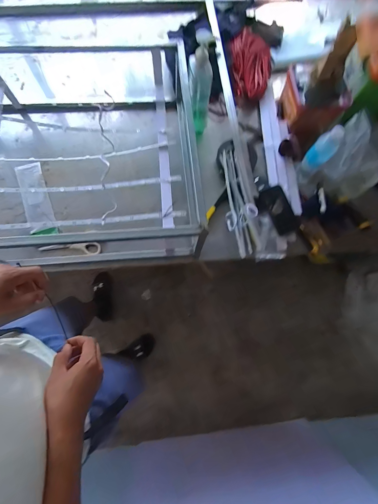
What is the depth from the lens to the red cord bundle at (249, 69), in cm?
91.7
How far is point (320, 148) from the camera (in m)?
0.683
